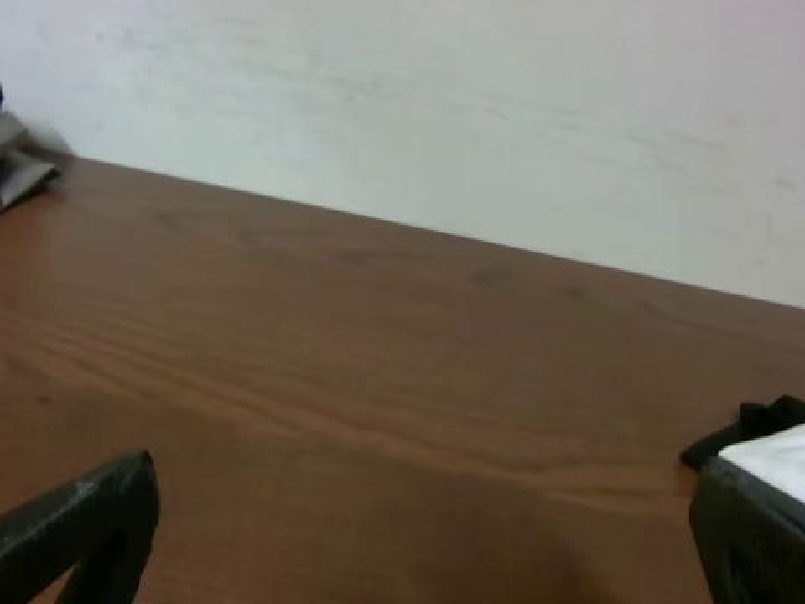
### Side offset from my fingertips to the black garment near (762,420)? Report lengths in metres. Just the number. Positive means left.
-0.230

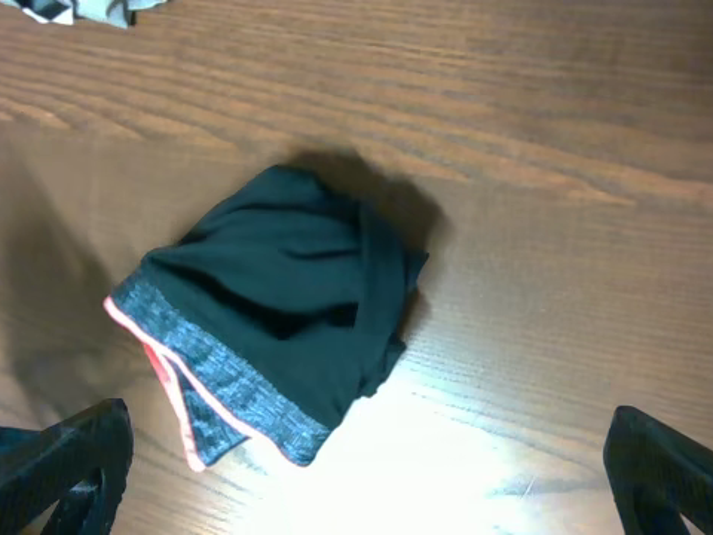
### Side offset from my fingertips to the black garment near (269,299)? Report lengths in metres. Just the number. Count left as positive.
0.064

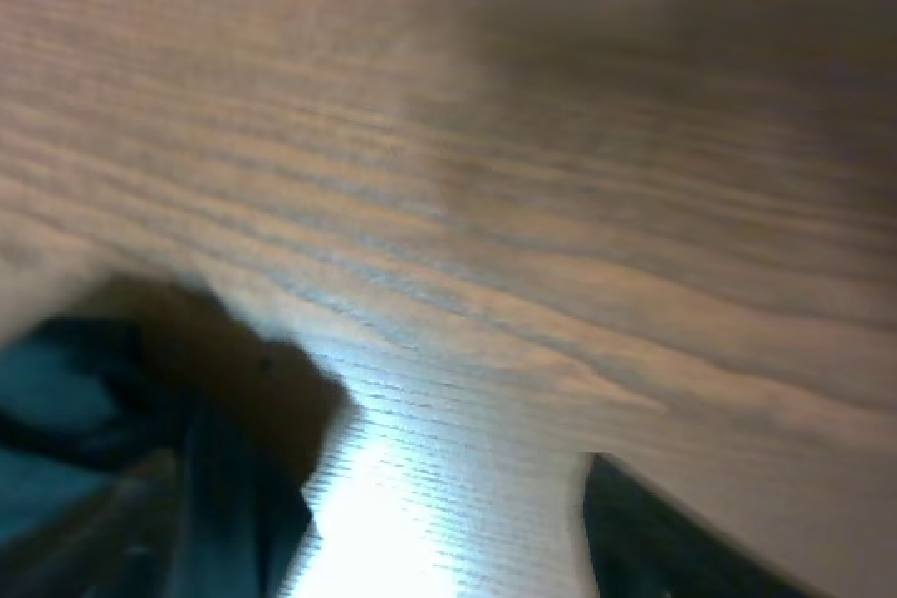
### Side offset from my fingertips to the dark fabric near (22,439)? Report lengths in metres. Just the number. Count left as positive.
0.123

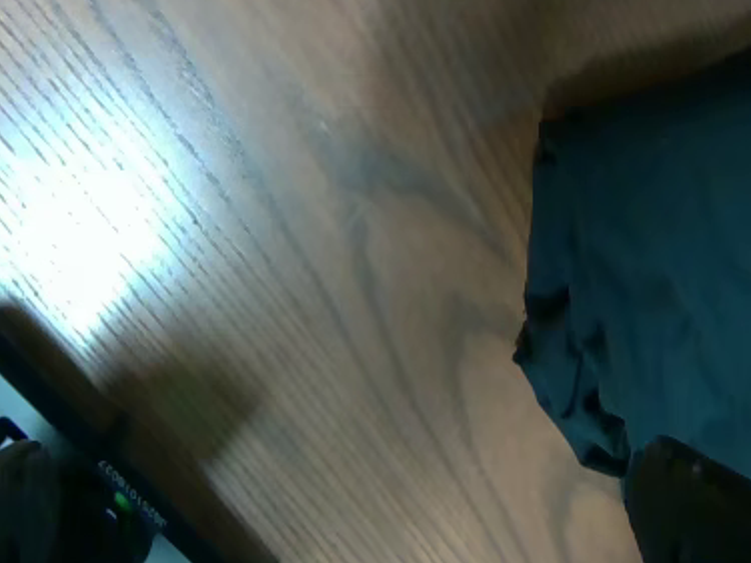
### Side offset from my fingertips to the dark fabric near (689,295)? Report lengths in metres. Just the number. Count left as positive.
-0.152

